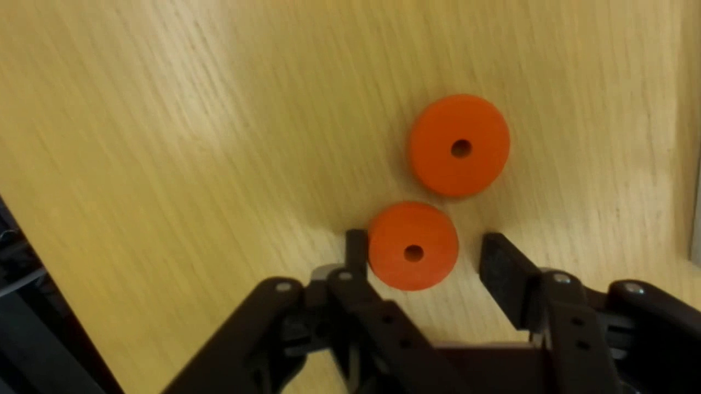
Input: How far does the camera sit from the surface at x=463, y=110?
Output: ~5.6 inches
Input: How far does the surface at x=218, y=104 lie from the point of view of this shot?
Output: ~5.9 inches
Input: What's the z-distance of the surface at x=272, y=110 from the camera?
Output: ~5.9 inches
